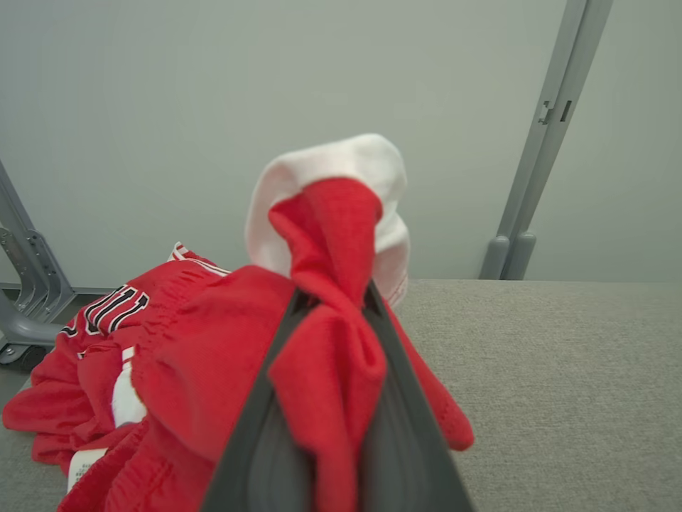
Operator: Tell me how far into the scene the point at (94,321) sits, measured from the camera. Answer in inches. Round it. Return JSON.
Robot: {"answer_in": 10}
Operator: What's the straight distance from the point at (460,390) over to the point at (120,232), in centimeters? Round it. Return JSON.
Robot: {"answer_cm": 62}
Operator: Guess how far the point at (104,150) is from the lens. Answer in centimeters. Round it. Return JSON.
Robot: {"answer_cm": 52}
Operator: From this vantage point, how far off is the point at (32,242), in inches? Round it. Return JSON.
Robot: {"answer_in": 24}
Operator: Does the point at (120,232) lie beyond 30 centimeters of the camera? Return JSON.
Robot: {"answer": true}
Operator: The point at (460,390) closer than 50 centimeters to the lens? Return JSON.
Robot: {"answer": true}
